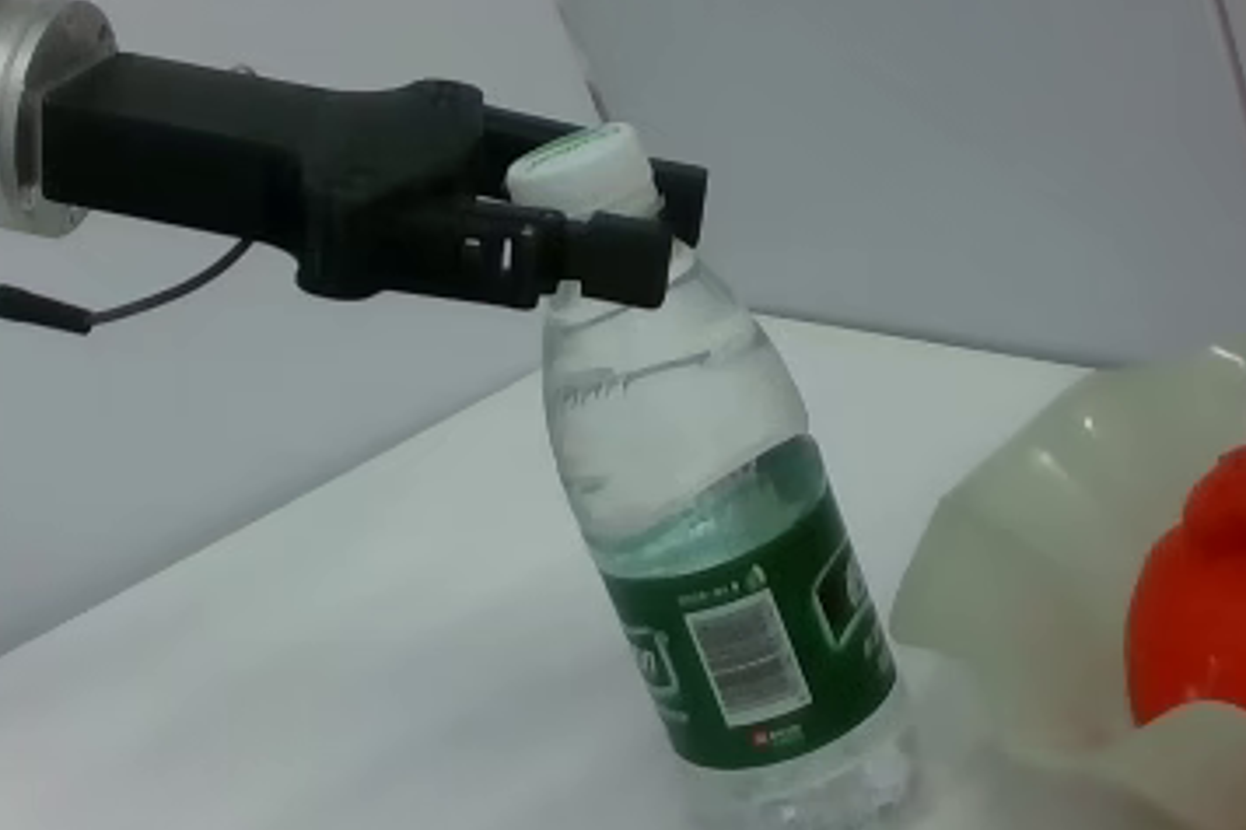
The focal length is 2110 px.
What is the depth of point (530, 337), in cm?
98.6
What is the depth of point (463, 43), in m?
0.945
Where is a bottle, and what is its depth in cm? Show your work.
Location: (691, 471)
Edges: (615, 601), (839, 522)
Size in pixels = √((839 − 615)² + (601 − 522)²) = 238 px
True size ≈ 5.7 cm
Distance from the camera = focal length × true size ÷ size in pixels = 2110 × 5.7 ÷ 238 = 50.5 cm
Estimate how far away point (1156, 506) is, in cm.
55.5
